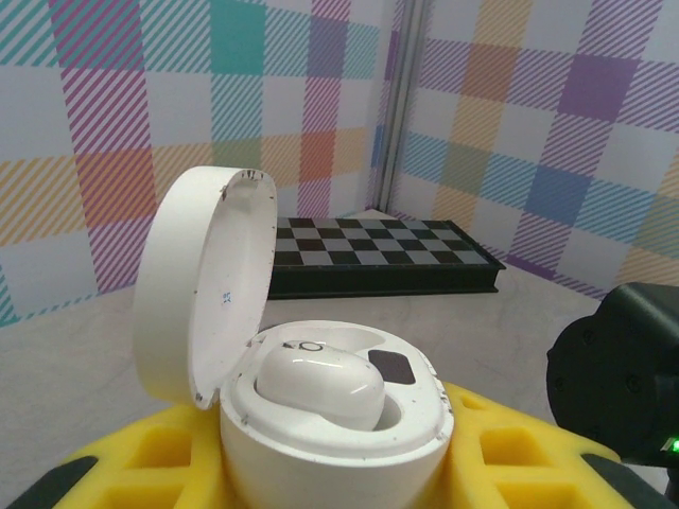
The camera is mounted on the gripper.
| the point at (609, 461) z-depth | 6.3 cm |
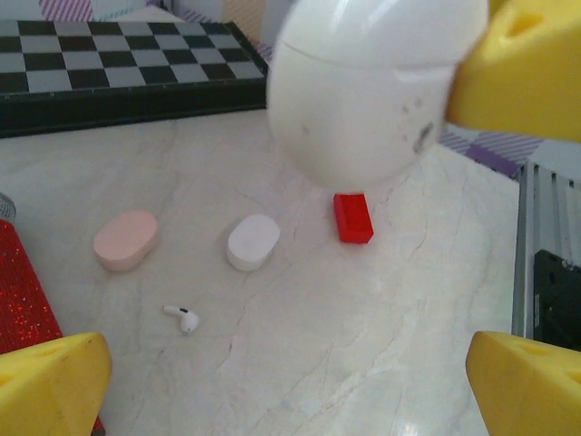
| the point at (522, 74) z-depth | 6.8 cm |
